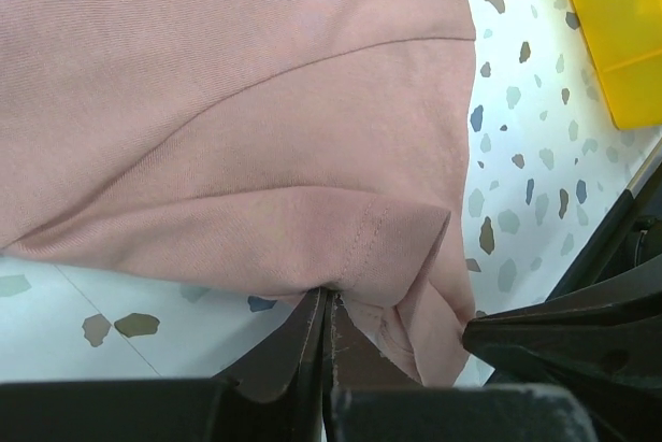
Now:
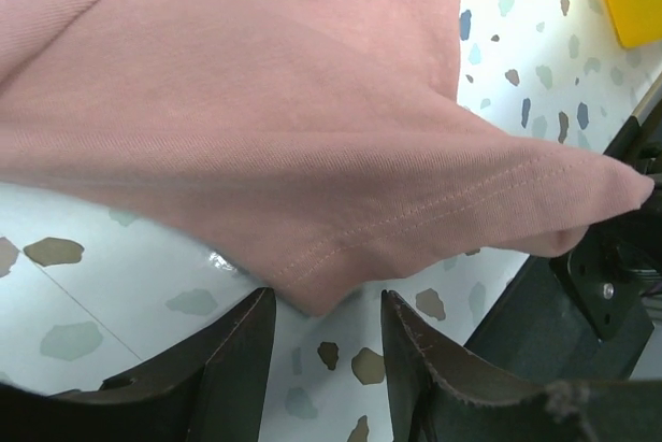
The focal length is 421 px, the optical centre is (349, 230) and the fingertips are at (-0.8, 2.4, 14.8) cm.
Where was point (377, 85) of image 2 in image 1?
[401, 178]
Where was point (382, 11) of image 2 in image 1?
[404, 114]
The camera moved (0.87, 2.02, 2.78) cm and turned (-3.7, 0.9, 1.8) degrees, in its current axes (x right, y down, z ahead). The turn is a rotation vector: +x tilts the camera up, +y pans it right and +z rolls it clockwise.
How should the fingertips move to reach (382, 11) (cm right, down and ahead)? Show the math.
In image 1: (404, 114)
Lens distortion: small
Without the rotation = (404, 114) rotated by (3.7, -0.9, -1.8) degrees = (394, 83)
Parallax in y = 83 - 11 = 72 px
Pixels from centre = 83 - 230 = -147 px
Depth = (focal length · move down - pixels from centre · move ahead) / parallax = (421 · 2.02 - (-147) · 2.78) / 72 = (850.42 - (-408.66)) / 72 = 1259.08 / 72 = 17.5 cm
Right of the camera = (x - centre x) · depth / focal length = (382 - 349) · 17.5 / 421 = 1.4 cm
Down from the camera = (y - centre y) · depth / focal length = (11 - 230) · 17.5 / 421 = -9.1 cm
Offset = (right, down, depth) - fingertips = (1.4, -9.1, 17.5) - (-0.8, 2.4, 14.8) = (2.2, -11.5, 2.7) cm
Would the fingertips close on that exact spot? no
